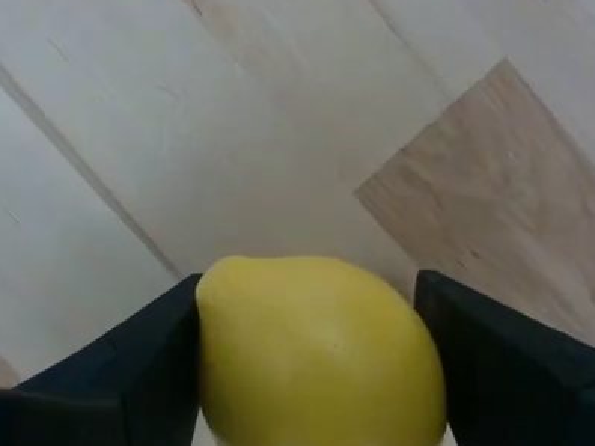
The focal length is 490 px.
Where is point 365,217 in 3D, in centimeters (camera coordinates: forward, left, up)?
(11.3, -1.5, 0.1)

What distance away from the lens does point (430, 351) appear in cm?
8.5

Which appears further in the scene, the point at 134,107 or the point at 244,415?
the point at 134,107

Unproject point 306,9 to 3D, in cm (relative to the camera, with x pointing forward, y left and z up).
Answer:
(10.8, -0.2, 4.8)

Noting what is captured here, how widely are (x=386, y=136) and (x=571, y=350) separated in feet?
0.191

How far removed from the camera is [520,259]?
0.116m

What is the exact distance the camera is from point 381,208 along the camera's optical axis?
4.45 inches

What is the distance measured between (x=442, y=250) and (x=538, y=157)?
3.1cm

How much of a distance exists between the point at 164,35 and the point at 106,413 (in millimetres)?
83

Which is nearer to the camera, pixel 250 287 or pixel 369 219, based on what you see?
pixel 250 287

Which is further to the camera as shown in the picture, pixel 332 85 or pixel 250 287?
pixel 332 85

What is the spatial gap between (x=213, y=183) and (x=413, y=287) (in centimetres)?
5.2

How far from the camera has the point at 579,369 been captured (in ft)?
0.214

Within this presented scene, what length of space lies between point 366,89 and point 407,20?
0.71 inches

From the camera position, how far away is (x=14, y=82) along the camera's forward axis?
0.346 ft

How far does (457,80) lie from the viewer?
0.366ft

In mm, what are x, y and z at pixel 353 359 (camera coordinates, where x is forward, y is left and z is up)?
(74, -8, -20)

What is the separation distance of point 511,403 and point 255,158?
6.8 centimetres

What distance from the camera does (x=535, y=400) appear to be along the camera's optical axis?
0.224 feet

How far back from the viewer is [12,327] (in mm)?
110

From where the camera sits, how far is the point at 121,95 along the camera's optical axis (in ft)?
0.352
